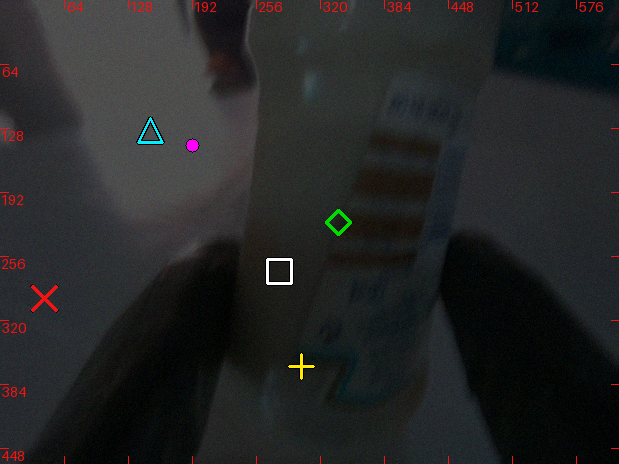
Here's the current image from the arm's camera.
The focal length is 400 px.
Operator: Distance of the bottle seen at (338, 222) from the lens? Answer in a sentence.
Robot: From the lens, the bottle seen at (338, 222) is about 72 mm away.
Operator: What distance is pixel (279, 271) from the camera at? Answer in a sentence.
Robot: From the look of it, pixel (279, 271) is 76 mm from the camera.
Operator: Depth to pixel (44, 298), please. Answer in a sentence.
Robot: From the look of it, pixel (44, 298) is 210 mm from the camera.
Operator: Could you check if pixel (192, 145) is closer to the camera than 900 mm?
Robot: yes
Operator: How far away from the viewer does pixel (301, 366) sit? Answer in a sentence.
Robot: The camera sees pixel (301, 366) at a depth of 78 mm.
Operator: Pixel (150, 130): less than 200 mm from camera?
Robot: no
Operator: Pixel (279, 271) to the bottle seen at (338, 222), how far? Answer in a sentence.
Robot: The estimated distance from the bottle seen at (338, 222) to pixel (279, 271) is 15 mm.
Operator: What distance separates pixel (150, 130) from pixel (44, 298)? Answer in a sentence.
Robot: The distance separating pixel (150, 130) and pixel (44, 298) is roughly 283 mm.
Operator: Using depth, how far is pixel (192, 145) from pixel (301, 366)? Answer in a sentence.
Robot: The actual distance between pixel (192, 145) and pixel (301, 366) is close to 346 mm.
